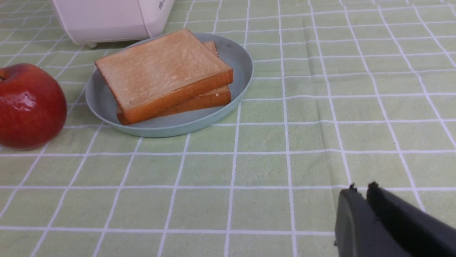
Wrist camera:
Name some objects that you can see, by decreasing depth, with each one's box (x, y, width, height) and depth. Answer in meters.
white toaster: [52, 0, 122, 48], 0.413 m
light blue plate: [86, 33, 167, 104], 0.358 m
toasted bread slice: [116, 41, 115, 84], 0.334 m
toasted bread slice: [95, 28, 138, 96], 0.333 m
red apple: [0, 64, 67, 86], 0.288 m

